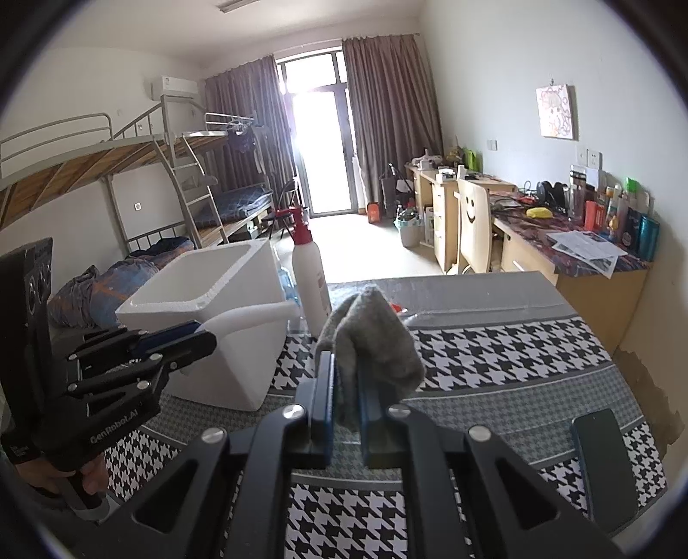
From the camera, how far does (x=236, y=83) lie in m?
2.698

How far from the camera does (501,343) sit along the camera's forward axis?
33.0 cm

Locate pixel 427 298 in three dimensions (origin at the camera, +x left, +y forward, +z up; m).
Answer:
(-0.147, 0.456, -0.009)

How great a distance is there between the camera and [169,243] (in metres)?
1.698

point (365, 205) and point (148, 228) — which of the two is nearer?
point (148, 228)

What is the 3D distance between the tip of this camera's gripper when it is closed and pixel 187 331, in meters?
0.124

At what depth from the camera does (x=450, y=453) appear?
0.062m

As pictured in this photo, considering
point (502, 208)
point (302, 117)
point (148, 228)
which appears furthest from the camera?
point (302, 117)

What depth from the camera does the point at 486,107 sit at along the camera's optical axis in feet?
4.933

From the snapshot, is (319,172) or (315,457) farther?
(319,172)

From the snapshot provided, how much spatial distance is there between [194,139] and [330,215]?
7.784ft

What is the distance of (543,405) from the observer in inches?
8.95

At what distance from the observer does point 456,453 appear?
0.203 ft

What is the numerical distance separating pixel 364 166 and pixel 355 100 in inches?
38.39

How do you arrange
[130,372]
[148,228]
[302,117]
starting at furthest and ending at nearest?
[302,117]
[148,228]
[130,372]

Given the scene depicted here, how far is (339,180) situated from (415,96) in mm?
1685

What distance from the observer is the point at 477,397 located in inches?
10.47

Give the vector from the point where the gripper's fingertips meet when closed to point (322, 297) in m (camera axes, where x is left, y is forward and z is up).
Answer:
(0.033, 0.254, 0.031)

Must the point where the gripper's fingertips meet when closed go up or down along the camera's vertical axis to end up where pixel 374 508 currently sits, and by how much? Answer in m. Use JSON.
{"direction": "down", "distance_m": 0.159}

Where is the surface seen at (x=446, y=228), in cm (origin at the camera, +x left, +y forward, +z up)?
(-70.5, 169.0, 45.0)

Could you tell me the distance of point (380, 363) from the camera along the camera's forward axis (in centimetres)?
11.2

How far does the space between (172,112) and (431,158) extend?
11.040ft

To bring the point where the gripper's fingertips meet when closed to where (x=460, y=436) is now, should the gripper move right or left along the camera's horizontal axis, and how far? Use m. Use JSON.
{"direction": "right", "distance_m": 0.035}

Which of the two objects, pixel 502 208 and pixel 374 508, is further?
pixel 502 208

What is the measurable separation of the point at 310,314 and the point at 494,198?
3.553ft

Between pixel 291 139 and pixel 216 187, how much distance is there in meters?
1.363

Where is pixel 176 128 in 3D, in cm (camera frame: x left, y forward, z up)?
(225.4, 248.0, 222.0)
